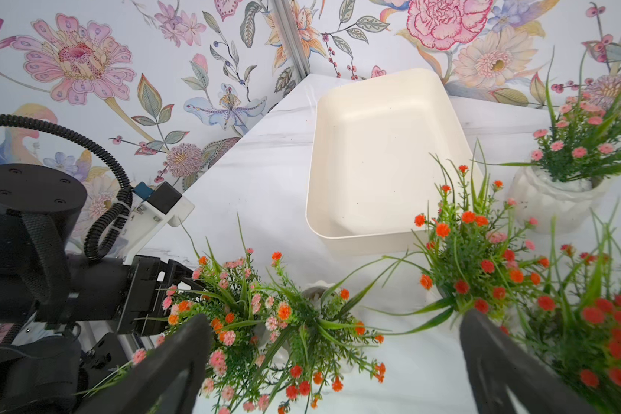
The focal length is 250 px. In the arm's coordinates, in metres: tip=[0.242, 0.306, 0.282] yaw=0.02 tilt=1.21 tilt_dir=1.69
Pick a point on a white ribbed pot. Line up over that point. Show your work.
White ribbed pot: pixel (544, 201)
Where the gripper would land: (392, 398)
Error right in the image ≈ 0.224 m
Error up in the image ≈ 0.176 m
Image right, in the arm's axes = (cos(yaw), sin(yaw)) = (cos(0.02), sin(0.02)) = (1.000, 0.020)
Image up, in the arm's axes = (-sin(yaw), cos(yaw)) = (-0.020, 1.000)
Move = error right × image right + error up × image up = 0.224 × (1.000, 0.020) + 0.176 × (-0.020, 1.000) = (0.220, 0.180) m
New position = tip + move = (0.242, 0.306) + (0.220, 0.180) = (0.462, 0.486) m
Distance to move = √(0.220² + 0.180²) = 0.284 m
Lined up to begin with (within 0.02 m)? 0.284 ≥ 0.02, so no
